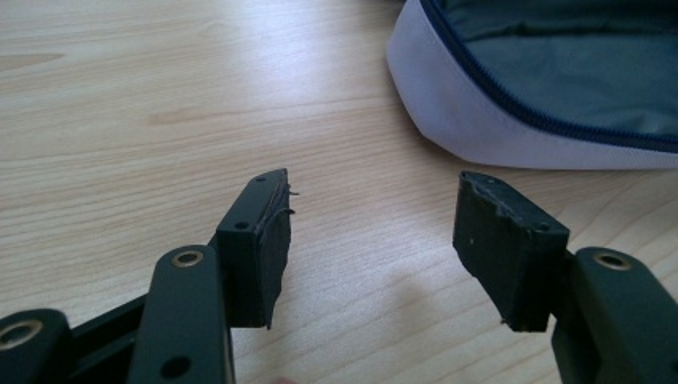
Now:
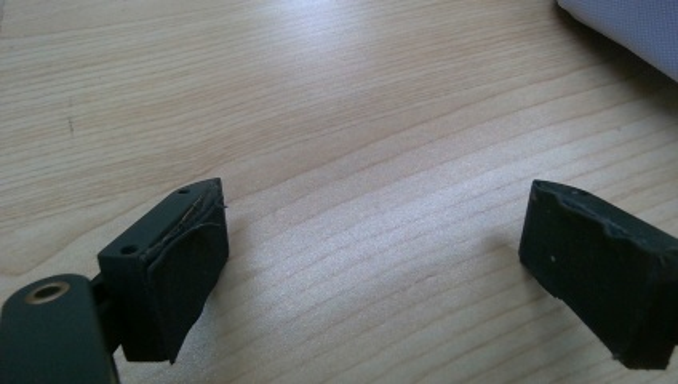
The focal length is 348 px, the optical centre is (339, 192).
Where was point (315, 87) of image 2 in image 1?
hidden
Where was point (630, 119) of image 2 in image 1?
hidden
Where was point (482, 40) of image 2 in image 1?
[427, 197]
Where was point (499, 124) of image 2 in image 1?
[440, 298]
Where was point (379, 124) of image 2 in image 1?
[321, 295]
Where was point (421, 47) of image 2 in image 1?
[368, 202]
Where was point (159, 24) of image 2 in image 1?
[97, 160]
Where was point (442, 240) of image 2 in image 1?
out of view
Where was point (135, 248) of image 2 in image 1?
on the gripper
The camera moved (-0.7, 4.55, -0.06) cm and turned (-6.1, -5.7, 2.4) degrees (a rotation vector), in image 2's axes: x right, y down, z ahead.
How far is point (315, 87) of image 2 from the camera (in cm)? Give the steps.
In image 1: hidden, so can't triangulate
Estimated depth ~ 12.7 cm
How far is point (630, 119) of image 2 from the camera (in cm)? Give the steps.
In image 1: hidden, so can't triangulate
Estimated depth ~ 11.9 cm
